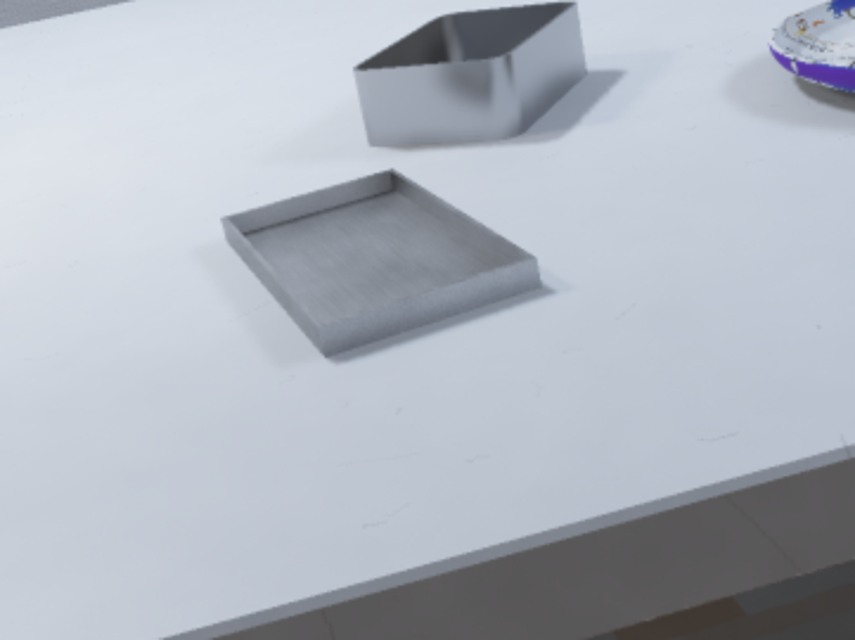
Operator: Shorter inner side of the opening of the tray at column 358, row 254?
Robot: 68 mm.
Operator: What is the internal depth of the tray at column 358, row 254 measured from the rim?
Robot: 8 mm.
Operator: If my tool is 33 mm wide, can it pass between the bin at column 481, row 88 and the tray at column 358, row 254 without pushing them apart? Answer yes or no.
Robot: Yes.
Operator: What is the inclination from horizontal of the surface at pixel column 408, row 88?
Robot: 90°.
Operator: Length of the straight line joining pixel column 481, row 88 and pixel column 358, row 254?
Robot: 136 mm.
